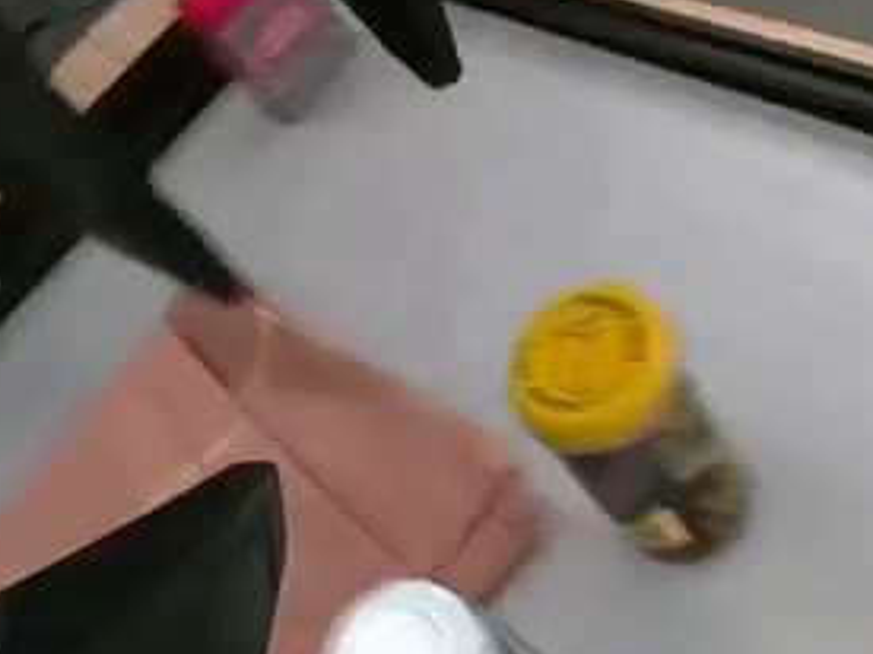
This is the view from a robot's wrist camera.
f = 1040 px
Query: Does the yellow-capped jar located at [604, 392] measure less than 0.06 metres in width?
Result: Yes.
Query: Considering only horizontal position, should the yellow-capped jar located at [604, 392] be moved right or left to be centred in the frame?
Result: Left.
